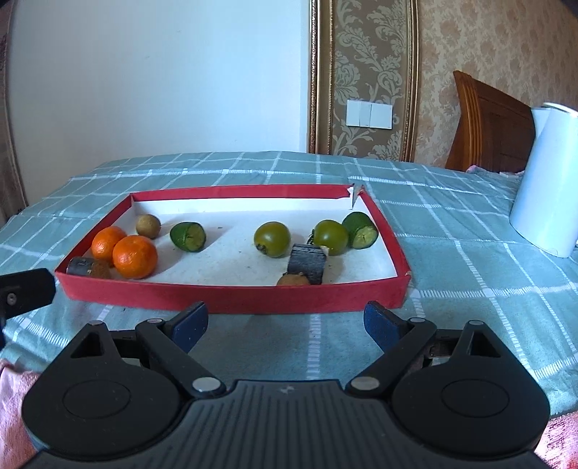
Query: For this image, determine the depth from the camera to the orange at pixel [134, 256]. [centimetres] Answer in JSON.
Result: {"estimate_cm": 21.4}
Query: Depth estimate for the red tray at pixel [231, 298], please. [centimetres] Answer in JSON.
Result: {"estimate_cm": 18.6}
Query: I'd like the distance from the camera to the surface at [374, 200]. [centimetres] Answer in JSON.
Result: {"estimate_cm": 39.9}
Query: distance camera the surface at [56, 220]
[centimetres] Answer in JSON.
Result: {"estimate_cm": 33.9}
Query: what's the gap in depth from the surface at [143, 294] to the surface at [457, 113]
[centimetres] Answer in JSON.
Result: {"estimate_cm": 71.1}
